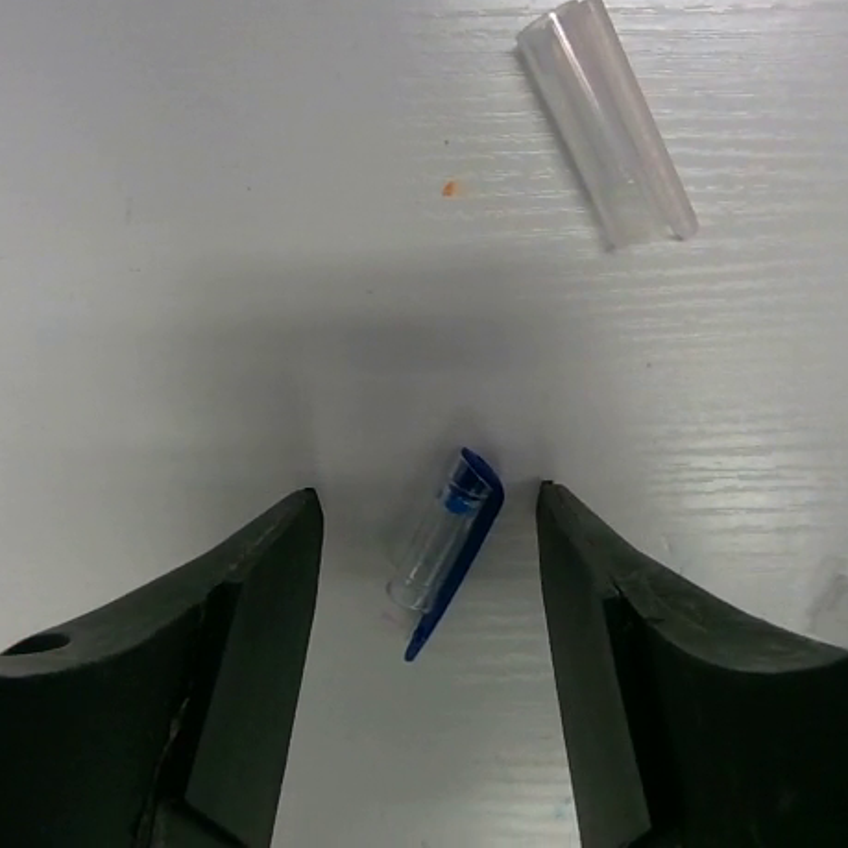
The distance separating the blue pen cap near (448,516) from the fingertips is 0.5 cm.
